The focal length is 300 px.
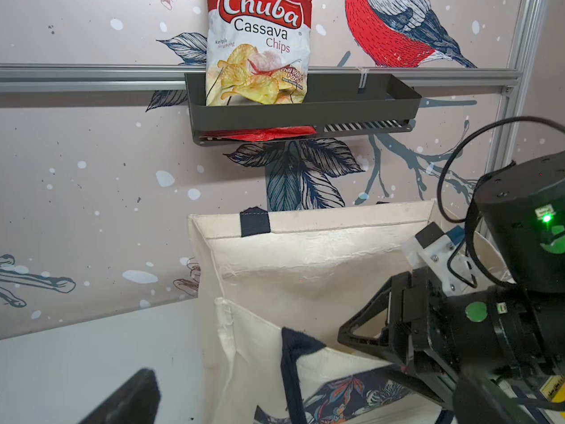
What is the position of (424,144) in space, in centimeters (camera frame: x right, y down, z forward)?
(37.0, -16.3, 75.3)

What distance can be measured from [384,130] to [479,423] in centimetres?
51.8

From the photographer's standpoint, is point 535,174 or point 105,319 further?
point 105,319

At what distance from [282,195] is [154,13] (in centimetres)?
39.2

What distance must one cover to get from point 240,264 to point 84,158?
394mm

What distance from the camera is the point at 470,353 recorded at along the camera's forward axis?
20.1 centimetres

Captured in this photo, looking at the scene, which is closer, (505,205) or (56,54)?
(505,205)

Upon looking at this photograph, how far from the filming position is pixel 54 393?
47.9cm

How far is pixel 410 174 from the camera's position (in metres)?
0.774

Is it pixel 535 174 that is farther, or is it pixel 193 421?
pixel 193 421

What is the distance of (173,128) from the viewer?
1.929 feet

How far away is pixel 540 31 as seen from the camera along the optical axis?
668mm

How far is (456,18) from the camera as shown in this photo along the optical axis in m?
0.660

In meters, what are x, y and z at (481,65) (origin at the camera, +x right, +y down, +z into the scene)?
(0.498, -0.343, 0.711)

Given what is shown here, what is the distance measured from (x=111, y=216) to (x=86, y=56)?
26.3cm

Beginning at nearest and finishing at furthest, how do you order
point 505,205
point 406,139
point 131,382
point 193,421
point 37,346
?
point 131,382 → point 505,205 → point 193,421 → point 37,346 → point 406,139

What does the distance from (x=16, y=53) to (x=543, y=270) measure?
2.261 ft

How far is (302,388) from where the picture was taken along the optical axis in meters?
0.238

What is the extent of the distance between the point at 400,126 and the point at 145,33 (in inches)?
18.57

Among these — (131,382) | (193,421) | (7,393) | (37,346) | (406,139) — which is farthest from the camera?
(406,139)

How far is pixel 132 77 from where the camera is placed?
0.495 meters

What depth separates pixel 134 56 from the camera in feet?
1.741

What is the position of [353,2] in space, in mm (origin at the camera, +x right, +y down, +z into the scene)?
(147, -399, 597)
